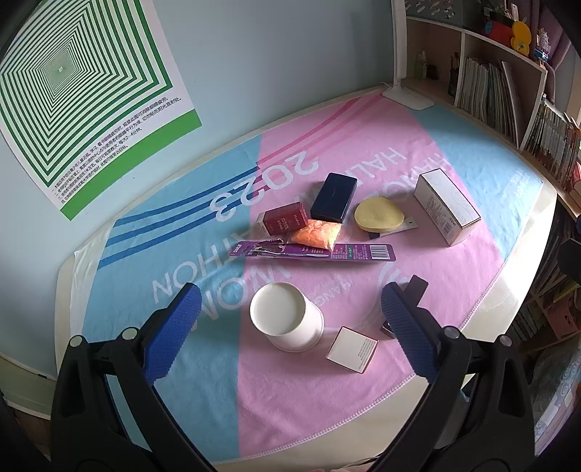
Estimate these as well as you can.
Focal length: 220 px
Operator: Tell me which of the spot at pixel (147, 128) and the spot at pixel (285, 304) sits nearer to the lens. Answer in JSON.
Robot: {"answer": "spot at pixel (285, 304)"}
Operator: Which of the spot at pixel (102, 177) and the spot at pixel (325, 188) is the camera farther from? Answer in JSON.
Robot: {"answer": "spot at pixel (102, 177)"}
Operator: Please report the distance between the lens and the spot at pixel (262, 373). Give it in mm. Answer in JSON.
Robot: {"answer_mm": 228}
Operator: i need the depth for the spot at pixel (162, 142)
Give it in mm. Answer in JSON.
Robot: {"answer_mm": 456}
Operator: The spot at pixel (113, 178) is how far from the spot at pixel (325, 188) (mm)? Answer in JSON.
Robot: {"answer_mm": 521}
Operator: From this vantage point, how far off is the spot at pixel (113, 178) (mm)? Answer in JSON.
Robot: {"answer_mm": 430}
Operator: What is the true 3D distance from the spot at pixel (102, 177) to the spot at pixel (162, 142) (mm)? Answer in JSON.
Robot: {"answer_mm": 188}
